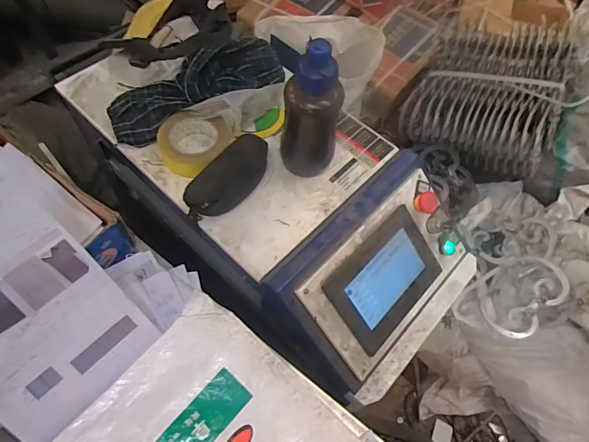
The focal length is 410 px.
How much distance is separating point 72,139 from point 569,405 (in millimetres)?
1481

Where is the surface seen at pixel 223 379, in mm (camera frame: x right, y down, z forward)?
(-99, 221, 571)

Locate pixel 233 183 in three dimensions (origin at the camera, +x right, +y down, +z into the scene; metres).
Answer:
(-0.094, -0.058, 0.628)

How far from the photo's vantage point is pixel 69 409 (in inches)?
22.03

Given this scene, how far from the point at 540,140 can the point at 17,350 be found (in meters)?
1.12

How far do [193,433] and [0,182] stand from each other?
47.8 cm

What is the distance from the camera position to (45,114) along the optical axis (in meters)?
1.20

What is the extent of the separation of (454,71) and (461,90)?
0.279ft

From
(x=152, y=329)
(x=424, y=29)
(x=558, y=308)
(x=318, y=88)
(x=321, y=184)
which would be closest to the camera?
(x=318, y=88)

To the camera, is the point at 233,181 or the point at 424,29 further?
the point at 424,29

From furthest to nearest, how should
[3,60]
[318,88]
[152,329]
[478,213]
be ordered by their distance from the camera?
[3,60] → [478,213] → [152,329] → [318,88]

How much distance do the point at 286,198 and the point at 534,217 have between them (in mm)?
706

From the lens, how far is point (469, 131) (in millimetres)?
1016

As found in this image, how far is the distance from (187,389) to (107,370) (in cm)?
11.7

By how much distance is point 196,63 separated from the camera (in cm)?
67.5

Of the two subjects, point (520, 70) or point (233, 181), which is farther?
point (520, 70)

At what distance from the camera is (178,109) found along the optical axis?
0.69m

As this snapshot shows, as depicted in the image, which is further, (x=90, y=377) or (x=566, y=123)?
(x=566, y=123)

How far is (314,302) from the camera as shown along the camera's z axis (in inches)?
23.55

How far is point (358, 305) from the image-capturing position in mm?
629

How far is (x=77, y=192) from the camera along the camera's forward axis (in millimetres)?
678

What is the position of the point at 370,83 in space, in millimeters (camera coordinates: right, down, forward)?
(232, -418, 1242)

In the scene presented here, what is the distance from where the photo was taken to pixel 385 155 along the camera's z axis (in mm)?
734
